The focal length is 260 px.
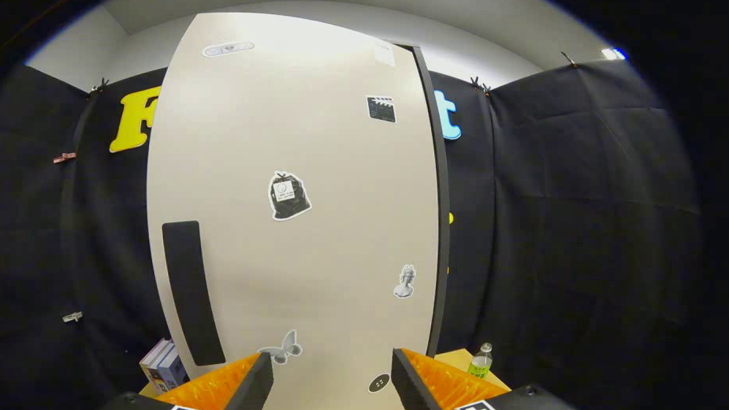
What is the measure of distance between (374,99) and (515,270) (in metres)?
0.974

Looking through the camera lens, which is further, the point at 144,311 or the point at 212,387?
the point at 144,311

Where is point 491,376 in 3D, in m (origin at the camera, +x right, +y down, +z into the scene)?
(0.403, 0.540, 0.526)

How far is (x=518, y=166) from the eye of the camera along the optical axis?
3.122 feet

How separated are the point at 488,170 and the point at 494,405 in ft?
3.692

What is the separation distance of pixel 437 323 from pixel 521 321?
0.800 m

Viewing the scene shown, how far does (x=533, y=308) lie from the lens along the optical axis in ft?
2.577

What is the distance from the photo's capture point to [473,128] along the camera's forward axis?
1.038m

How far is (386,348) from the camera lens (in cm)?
28.3

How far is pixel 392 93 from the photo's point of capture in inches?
11.79

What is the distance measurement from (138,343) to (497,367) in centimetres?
148.0

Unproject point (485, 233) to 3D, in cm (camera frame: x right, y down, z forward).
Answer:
(51.1, 11.8, 100.3)

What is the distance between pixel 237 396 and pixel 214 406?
13mm

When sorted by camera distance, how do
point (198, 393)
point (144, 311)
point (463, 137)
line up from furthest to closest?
1. point (463, 137)
2. point (144, 311)
3. point (198, 393)

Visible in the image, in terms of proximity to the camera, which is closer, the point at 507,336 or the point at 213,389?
the point at 213,389

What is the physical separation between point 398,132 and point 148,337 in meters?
0.992

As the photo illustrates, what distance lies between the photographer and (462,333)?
37.41 inches

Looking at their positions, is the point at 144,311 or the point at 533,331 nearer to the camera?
the point at 144,311

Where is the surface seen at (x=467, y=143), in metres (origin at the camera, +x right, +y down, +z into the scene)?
(0.441, -0.311, 1.020)

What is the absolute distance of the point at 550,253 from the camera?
778 mm

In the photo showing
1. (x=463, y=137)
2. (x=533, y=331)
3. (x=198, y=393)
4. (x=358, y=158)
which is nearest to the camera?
(x=198, y=393)

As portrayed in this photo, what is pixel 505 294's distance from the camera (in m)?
0.915

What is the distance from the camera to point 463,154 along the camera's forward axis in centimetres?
100.8
